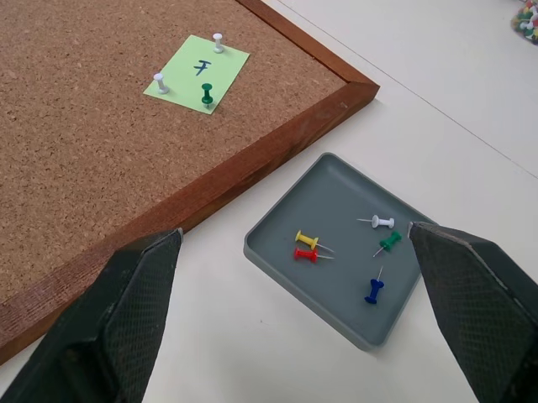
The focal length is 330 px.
If this photo were turned upside down, would the green pushpin located at (385,243) show up to the left or right of the green note?
left
From the camera's view, which side of the green note should you push, left or right, to slide it toward the white pushpin located at (376,222)?
left
